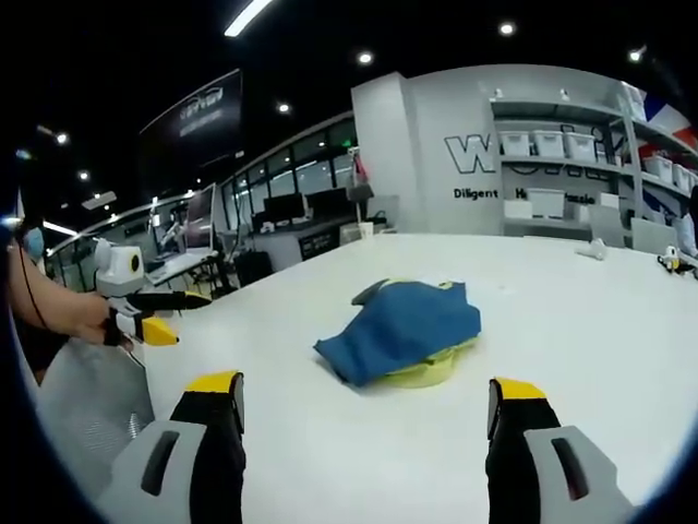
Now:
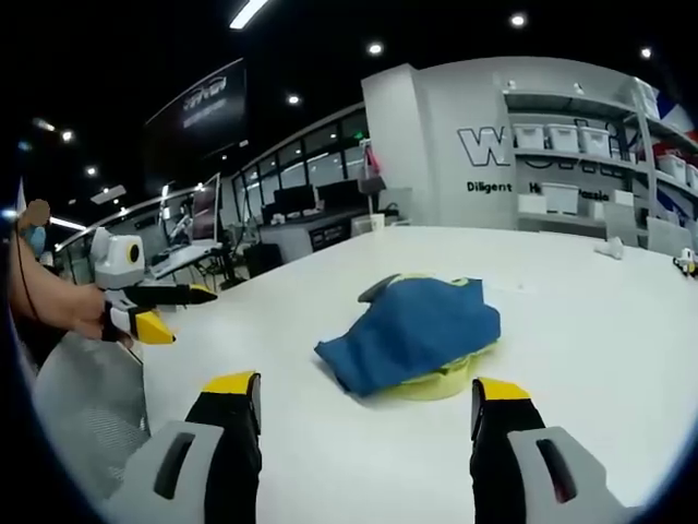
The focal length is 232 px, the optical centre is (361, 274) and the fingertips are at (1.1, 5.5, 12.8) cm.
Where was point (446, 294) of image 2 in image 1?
[432, 296]
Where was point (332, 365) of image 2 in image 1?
[330, 360]
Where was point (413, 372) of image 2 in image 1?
[403, 364]
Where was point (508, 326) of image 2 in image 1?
[488, 323]
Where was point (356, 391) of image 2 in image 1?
[352, 381]
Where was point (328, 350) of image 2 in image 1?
[326, 347]
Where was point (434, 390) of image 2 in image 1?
[422, 378]
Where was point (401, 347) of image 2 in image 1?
[393, 343]
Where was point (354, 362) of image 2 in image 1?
[351, 357]
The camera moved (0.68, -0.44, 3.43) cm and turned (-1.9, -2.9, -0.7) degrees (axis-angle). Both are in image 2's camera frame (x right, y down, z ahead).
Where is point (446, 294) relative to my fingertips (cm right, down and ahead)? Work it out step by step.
In image 1: (432, 296)
Lens distortion: small
Without the rotation = (432, 296) rotated by (1.9, 2.9, 0.7) degrees = (445, 290)
Shift in y = 290 - 294 = -4 px, too small to triangulate
Depth ~ 29.3 cm
Right of the camera ~ 11.3 cm
Down from the camera ~ 2.7 cm
Offset = (right, down, depth) - fingertips = (11.3, 2.7, 29.3) - (1.1, 5.5, 12.8) = (10.2, -2.8, 16.5) cm
Between the fingers? no
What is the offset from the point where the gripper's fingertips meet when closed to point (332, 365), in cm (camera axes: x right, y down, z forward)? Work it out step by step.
In image 1: (330, 360)
Lens distortion: small
Without the rotation = (330, 360) rotated by (1.9, 2.9, 0.7) degrees = (341, 351)
Shift in y = 351 - 365 = -14 px
Pixels from centre = 351 - 274 = 77 px
Depth = (focal length * move down - pixels from centre * move ahead) / shift = (232 * (-0.44) - 77 * 3.43) / (-14) = (-102.08 - 264.11) / (-14) = -366.19 / (-14) = 26.2 cm
Right of the camera ~ -3.5 cm
Down from the camera ~ 10.9 cm
Offset = (right, down, depth) - fingertips = (-3.5, 10.9, 26.2) - (1.1, 5.5, 12.8) = (-4.6, 5.4, 13.4) cm
Between the fingers? no
